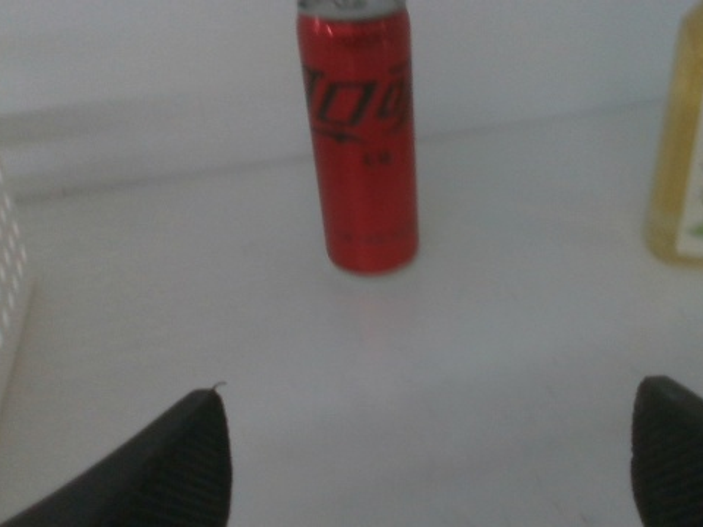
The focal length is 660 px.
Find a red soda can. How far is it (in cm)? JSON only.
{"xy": [355, 46], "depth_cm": 29.9}
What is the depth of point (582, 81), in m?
0.575
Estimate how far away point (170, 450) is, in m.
0.094
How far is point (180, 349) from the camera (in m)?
0.338
